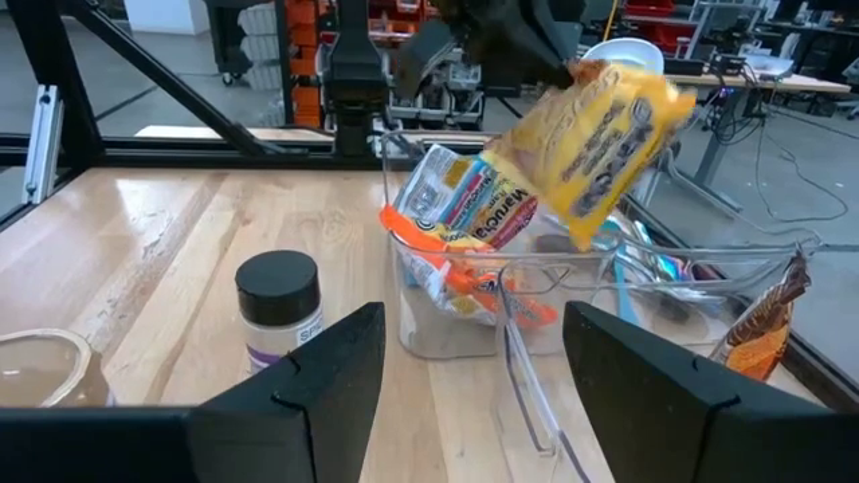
Question: Which of the blue-and-white pack at (463,201) and the brown pouch at (765,322) is closer to the fingertips?
Answer: the brown pouch

Question: How far forward must the end effector still travel before its fingertips come level with the yellow packet at (603,133)?
Answer: 20.0 cm

Question: how do i move the hand so it points straight at the yellow packet at (603,133), left/right and up/down
Answer: right: 10.2 cm and up: 2.5 cm

Question: Would a 30 cm advance of the TCP along its approach vector fall short of the dark-lidded jar at (279,309)? Answer yes or no.
Answer: no

Question: Would a move to the left bring the gripper in line with the dark-lidded jar at (279,309)? Answer yes or no.
Answer: yes

